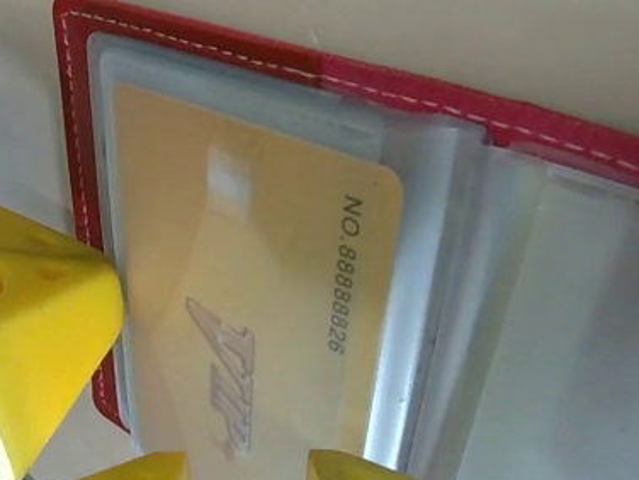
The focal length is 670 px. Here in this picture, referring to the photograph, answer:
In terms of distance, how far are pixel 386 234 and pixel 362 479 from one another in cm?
3.0

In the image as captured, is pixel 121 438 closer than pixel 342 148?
No

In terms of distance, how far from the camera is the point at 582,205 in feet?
0.26

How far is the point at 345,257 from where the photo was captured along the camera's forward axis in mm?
91

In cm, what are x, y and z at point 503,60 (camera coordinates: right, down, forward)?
(2.1, -2.1, 8.0)

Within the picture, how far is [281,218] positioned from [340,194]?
1.2 centimetres

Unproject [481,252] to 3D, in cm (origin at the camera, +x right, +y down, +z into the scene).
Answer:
(2.0, 0.2, 8.5)

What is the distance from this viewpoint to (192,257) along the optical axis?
111mm

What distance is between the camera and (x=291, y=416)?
0.359 ft

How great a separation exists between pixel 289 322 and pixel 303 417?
0.057ft

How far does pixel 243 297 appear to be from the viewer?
0.348 feet

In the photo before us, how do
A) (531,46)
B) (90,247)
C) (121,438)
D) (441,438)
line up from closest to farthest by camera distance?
(531,46) → (441,438) → (90,247) → (121,438)

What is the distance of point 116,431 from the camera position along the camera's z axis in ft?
0.59

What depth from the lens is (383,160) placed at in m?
0.08

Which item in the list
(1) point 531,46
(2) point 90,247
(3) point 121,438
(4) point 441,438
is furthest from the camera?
(3) point 121,438

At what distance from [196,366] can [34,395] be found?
2.9 centimetres

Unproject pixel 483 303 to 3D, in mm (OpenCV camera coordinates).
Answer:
(21, 8, 88)

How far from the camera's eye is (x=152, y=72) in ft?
0.33

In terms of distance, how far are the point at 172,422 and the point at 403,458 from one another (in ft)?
0.18

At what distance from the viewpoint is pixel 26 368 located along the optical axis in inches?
4.11

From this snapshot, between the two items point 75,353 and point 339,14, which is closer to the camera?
point 339,14

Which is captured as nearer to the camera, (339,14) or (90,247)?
(339,14)
